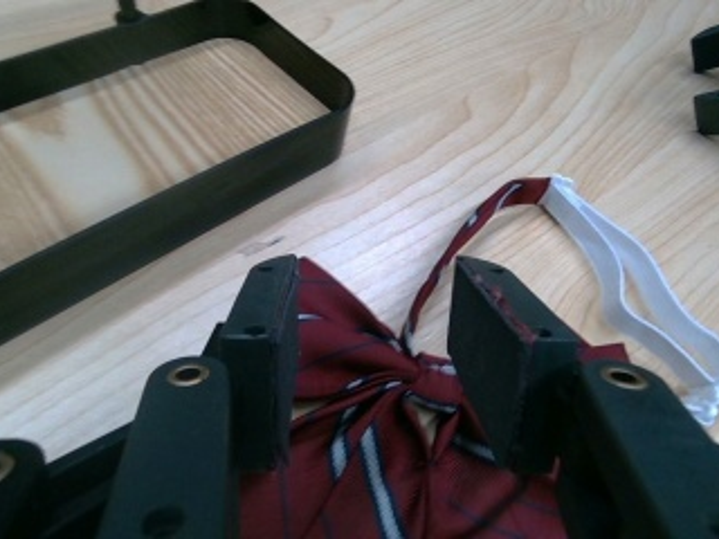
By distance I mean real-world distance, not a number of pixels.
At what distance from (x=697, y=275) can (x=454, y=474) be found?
14.8cm

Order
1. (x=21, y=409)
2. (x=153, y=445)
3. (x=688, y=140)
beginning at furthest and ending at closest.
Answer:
(x=688, y=140) → (x=21, y=409) → (x=153, y=445)

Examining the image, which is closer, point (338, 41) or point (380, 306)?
point (380, 306)

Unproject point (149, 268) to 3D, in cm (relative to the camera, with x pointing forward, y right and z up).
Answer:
(17.6, -7.8, 0.0)

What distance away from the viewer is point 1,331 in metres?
0.148

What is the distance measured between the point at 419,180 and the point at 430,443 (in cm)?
11.8

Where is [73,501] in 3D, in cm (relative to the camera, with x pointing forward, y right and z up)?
(5.9, -3.6, -2.9)

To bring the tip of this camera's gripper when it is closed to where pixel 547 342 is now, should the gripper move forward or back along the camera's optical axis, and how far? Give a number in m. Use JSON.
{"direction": "back", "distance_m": 0.040}

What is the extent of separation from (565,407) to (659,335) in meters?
0.141

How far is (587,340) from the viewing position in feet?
0.621

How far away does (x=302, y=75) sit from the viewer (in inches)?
8.97

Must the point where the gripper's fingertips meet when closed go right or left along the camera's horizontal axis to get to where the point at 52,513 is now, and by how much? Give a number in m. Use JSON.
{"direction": "left", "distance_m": 0.039}

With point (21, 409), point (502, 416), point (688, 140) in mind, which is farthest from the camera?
point (688, 140)

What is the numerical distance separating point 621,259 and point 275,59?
0.182 metres

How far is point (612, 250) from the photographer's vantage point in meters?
0.202

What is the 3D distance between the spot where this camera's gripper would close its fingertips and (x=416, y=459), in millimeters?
64

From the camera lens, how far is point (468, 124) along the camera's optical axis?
0.250m

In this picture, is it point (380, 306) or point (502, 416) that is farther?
point (380, 306)

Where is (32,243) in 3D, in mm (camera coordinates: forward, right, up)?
(164, -115, 9)

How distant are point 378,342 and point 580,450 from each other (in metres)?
0.092

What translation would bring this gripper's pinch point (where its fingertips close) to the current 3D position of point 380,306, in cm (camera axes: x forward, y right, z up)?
(6.9, 0.5, -0.6)

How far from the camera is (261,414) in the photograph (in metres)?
0.075

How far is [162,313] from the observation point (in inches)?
6.59

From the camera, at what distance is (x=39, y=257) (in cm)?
13.8

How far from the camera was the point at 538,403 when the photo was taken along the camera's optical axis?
7.6 cm
